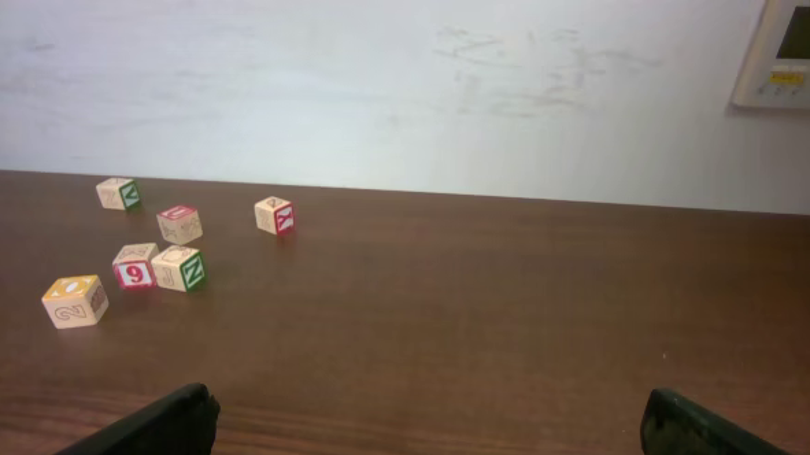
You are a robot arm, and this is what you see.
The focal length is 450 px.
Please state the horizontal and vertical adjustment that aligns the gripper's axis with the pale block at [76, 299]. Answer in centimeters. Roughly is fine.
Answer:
28 cm to the left and 11 cm down
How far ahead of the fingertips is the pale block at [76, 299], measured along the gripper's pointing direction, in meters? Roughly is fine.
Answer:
0.23 m
